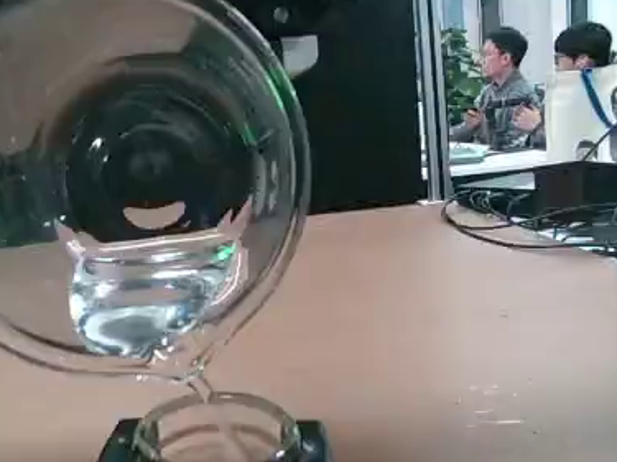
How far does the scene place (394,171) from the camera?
143.4cm

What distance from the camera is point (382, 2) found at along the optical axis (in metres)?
1.352

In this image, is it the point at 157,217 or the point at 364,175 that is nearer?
the point at 157,217

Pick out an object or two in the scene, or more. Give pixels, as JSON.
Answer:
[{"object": "little clear liquid", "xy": [139, 301]}]

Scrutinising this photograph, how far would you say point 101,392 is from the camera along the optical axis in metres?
0.548

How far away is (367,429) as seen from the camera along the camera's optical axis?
45.0cm

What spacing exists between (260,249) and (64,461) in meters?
0.335

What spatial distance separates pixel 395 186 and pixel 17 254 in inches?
51.43

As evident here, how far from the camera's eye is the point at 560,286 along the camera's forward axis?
29.36 inches

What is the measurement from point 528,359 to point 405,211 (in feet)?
2.734

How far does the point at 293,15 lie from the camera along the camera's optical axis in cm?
23.7

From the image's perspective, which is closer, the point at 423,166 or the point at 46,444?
the point at 46,444

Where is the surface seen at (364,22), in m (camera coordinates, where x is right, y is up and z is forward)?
(0.116, 0.440, 1.350)

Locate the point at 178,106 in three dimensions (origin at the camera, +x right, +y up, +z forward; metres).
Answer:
(-0.038, 0.037, 0.185)

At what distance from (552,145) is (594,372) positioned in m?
1.111

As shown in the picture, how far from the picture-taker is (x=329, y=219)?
135.9 centimetres

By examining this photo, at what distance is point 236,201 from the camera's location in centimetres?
18.5

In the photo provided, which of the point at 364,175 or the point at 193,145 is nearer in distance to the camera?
the point at 193,145
